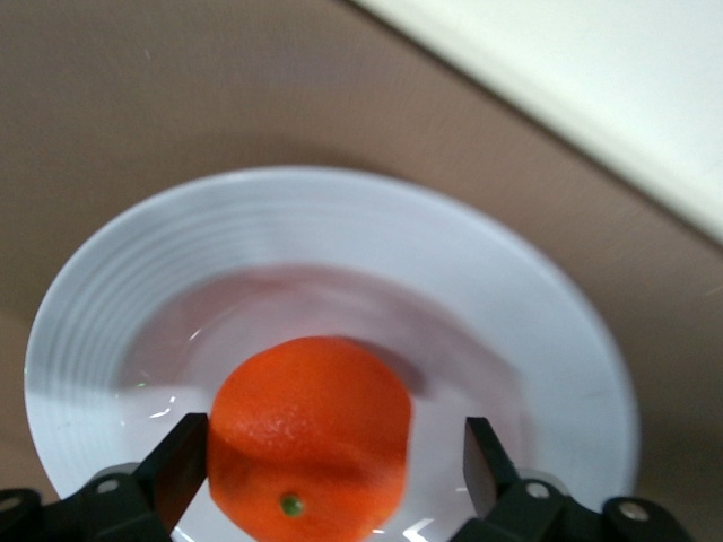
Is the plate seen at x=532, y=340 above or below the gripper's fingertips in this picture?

Above

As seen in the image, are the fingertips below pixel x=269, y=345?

Yes

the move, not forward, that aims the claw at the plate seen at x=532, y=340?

Right 6.4 cm and up 4.3 cm

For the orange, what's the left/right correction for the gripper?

Left 0.7 cm

